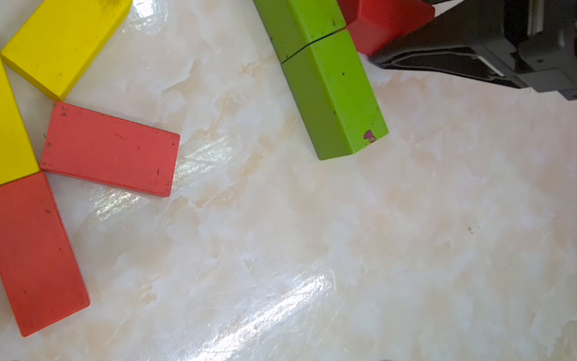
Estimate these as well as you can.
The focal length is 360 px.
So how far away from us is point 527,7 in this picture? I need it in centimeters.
It's roughly 17.5 centimeters from the lens.

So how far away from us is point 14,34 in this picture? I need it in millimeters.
Close to 134 millimeters.

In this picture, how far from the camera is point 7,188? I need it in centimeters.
Somewhere near 12.9 centimeters.

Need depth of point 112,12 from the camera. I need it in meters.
0.157 meters or so.

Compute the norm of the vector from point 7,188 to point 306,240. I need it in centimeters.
About 16.0 centimeters.

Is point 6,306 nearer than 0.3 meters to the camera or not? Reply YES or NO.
YES.

